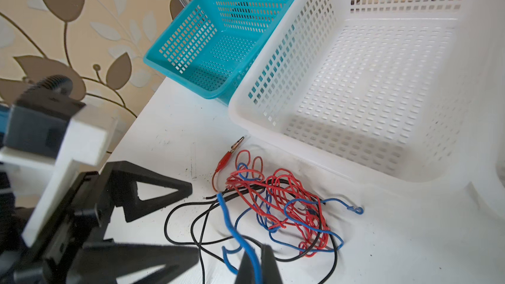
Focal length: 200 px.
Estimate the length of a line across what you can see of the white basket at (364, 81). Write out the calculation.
True size ≈ 25.2 cm
Edge pixels: (271, 35), (483, 89)
Size in the image = √((483 − 271)² + (89 − 35)²) = 219 px
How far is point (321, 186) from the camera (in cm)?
29.0
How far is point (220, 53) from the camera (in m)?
0.561
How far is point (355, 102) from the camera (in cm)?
31.8
